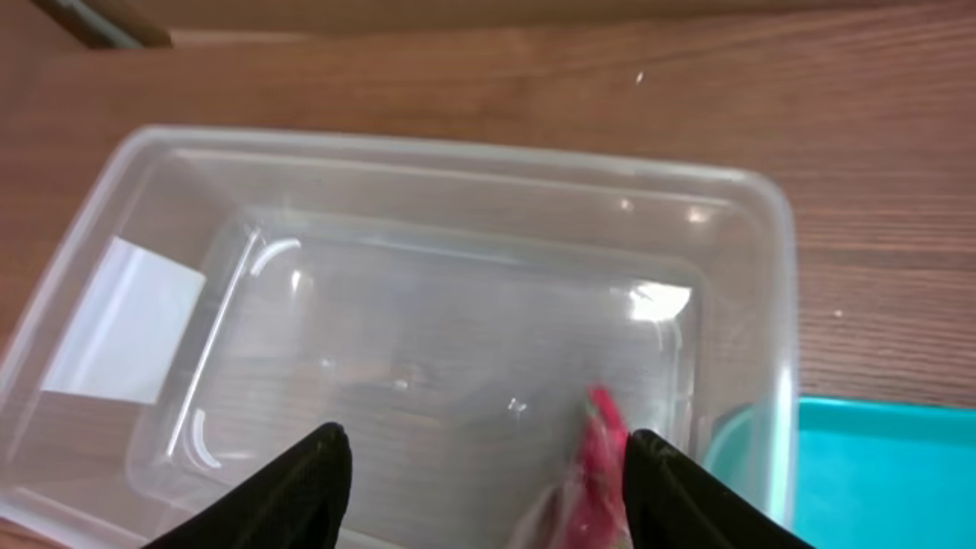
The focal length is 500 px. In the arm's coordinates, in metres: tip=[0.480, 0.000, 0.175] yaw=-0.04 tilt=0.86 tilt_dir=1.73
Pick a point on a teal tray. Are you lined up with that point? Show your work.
Teal tray: at (886, 462)
Going straight down, the gripper lands at: (559, 467)
Offset right in the image ≈ 0.148 m
Offset up in the image ≈ 0.003 m
Image right, in the arm's axes = (cos(yaw), sin(yaw)) = (cos(-0.04), sin(-0.04)) = (0.999, -0.040)
Image up, in the arm's axes = (-sin(yaw), cos(yaw)) = (0.040, 0.999)
Move = offset right × image right + offset up × image up = 0.148 × (0.999, -0.040) + 0.003 × (0.040, 0.999) = (0.148, -0.003) m
New position = tip + move = (0.480, 0.000) + (0.148, -0.003) = (0.628, -0.003) m
Length of the move = √(0.148² + (-0.003)²) = 0.148 m
Lined up (within 0.02 m)? 0.148 ≥ 0.02, so no
